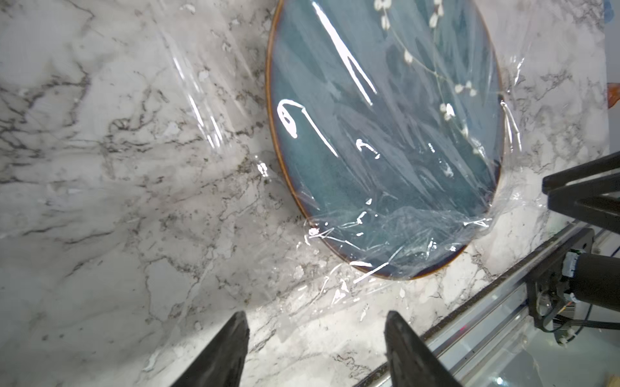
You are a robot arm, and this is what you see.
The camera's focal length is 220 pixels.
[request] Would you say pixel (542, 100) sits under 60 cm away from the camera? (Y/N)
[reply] Y
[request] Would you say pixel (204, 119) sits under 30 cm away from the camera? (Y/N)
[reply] Y
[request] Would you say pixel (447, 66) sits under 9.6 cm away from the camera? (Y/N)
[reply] N
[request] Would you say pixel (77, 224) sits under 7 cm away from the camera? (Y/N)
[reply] N
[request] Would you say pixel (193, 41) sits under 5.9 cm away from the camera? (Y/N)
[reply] N
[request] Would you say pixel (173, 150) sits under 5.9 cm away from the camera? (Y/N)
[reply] N
